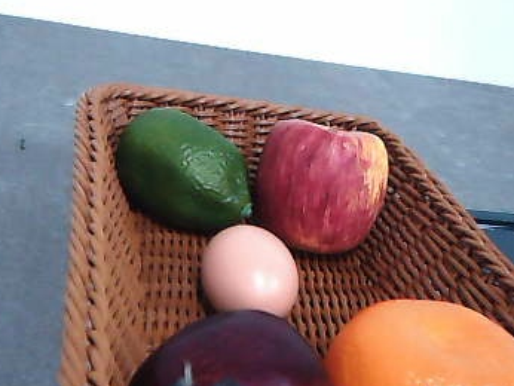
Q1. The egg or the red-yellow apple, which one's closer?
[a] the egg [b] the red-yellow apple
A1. a

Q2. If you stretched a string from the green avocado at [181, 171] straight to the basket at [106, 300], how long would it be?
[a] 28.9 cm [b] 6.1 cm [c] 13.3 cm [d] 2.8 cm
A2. c

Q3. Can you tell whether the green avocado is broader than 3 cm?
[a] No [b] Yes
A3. b

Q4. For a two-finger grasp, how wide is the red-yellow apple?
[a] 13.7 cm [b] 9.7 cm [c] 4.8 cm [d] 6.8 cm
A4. d

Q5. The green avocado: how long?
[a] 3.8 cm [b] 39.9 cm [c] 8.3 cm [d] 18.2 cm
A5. c

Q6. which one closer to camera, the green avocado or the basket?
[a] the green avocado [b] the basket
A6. b

